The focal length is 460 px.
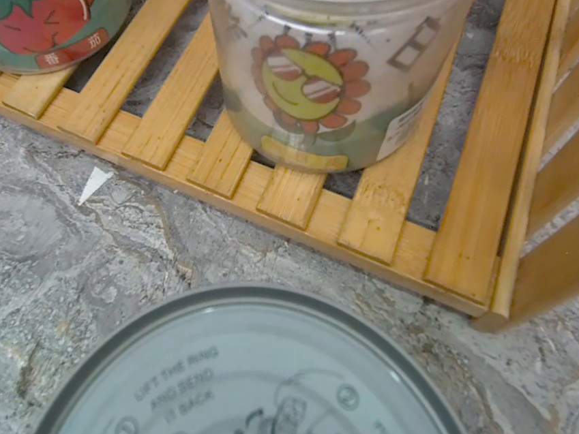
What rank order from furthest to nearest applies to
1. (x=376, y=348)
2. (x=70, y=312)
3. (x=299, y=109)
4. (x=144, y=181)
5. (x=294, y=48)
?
(x=144, y=181) → (x=70, y=312) → (x=299, y=109) → (x=294, y=48) → (x=376, y=348)

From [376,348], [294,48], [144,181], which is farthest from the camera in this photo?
[144,181]

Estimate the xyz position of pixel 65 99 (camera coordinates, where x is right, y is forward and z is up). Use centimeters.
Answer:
(-9.9, 19.1, 4.9)

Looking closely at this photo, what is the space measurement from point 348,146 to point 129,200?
0.098 meters

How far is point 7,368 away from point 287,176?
12.5 cm

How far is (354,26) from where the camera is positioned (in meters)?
0.112

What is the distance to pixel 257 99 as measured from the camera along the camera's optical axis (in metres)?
0.149

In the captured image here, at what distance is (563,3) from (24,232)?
254 mm

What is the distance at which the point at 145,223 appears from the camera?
0.190 meters

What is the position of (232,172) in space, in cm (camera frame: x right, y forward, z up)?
(-2.3, 17.6, 1.7)

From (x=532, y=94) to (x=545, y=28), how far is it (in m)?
0.033

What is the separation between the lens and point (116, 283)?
180 millimetres

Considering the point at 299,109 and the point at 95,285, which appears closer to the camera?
the point at 299,109

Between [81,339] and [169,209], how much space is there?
2.31 inches

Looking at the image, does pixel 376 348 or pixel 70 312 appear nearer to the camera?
pixel 376 348

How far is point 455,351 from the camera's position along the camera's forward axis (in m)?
0.174

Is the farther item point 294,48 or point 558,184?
point 558,184

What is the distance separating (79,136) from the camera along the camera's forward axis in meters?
0.182

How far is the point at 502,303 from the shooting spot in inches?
6.27

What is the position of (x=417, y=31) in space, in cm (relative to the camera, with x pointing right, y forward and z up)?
(3.3, 12.0, 4.6)

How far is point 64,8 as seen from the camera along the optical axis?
0.562ft

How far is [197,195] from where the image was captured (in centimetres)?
18.4

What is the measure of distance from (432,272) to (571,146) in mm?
58
